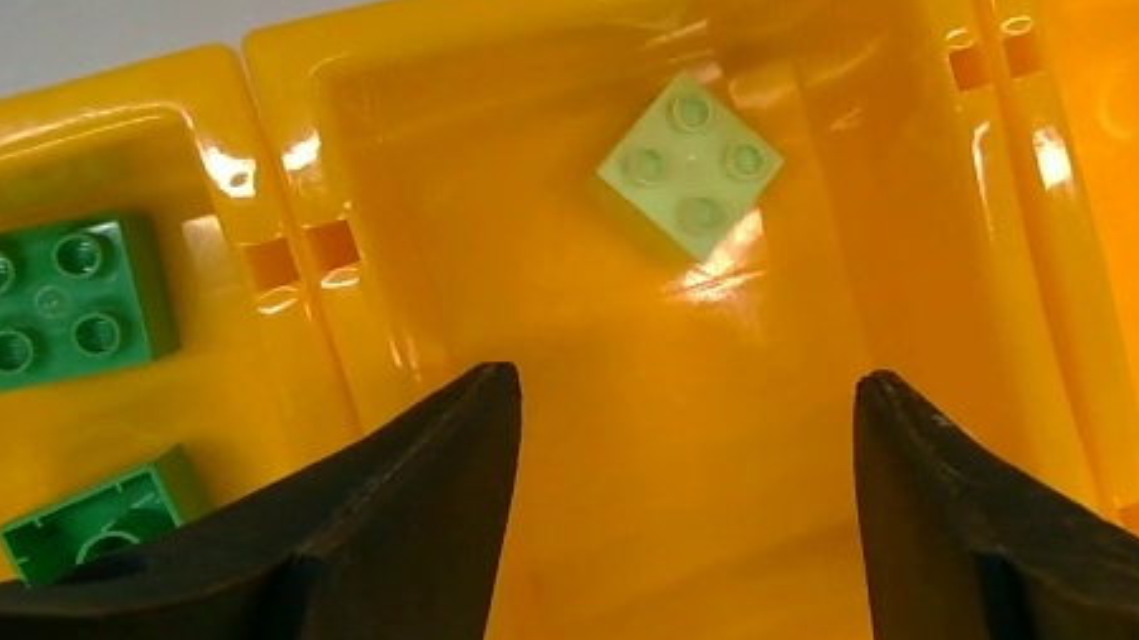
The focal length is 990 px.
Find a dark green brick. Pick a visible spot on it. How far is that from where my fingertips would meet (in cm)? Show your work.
Where the fingertips would meet: pixel (679, 389), depth ~ 14.9 cm
Dark green brick: pixel (64, 299), depth ~ 19.2 cm
Forward = object depth - fingertip depth = 19.2 - 14.9 = 4.3 cm
Right of the fingertips ~ -12.3 cm
Down from the fingertips ~ -1.2 cm
Total distance = sqrt(forward**2 + right**2 + down**2) = sqrt(4.3**2 + (-12.3)**2 + (-1.2)**2) = 13.1 cm
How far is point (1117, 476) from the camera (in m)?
0.178
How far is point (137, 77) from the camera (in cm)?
14.4
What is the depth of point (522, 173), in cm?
22.8
